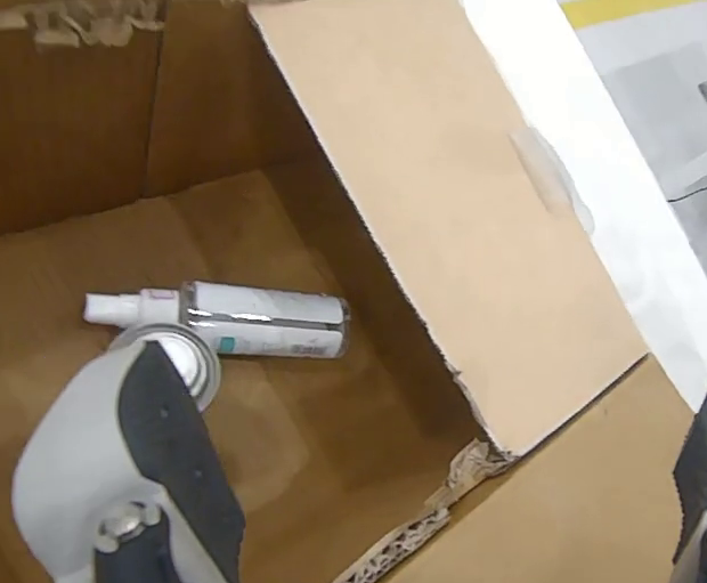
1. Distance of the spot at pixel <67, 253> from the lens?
32.6 cm.
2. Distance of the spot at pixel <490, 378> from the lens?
22.9 cm.
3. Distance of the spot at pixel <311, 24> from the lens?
25.7 cm.
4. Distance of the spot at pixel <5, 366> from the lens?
29.4 cm.
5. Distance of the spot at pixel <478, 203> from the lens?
26.3 cm.
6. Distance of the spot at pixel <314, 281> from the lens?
38.3 cm.
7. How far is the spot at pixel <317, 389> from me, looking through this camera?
35.3 cm.
